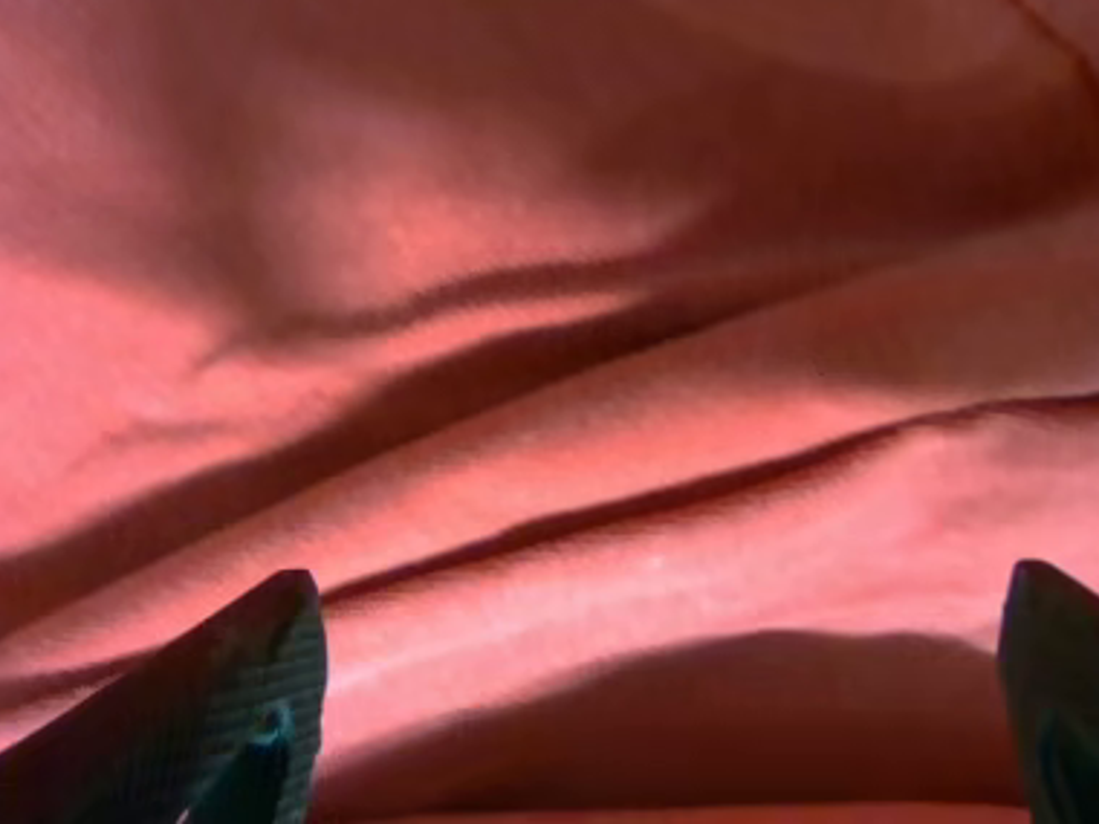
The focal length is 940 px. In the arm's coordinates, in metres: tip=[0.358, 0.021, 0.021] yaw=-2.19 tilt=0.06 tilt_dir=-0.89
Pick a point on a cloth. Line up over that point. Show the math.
Cloth: pixel (507, 203)
Going straight down, the gripper lands at: (653, 512)
Gap right in the picture: about -0.017 m
Gap up in the picture: about 0.038 m
Picture right, in the arm's axes = (cos(yaw), sin(yaw)) = (cos(-2.19), sin(-2.19)) = (-0.580, -0.814)
Picture up, in the arm's axes = (-sin(yaw), cos(yaw)) = (0.814, -0.580)
Move = gap right * picture right + gap up * picture up = -0.017 * (-0.580, -0.814) + 0.038 * (0.814, -0.580) = (0.041, -0.008) m
Target = tip + move = (0.358, 0.021) + (0.041, -0.008) = (0.399, 0.013) m
Length of the move = sqrt(0.041^2 + (-0.008)^2) = 0.042 m
Lined up already (within 0.02 m)? 0.042 >= 0.02, so no
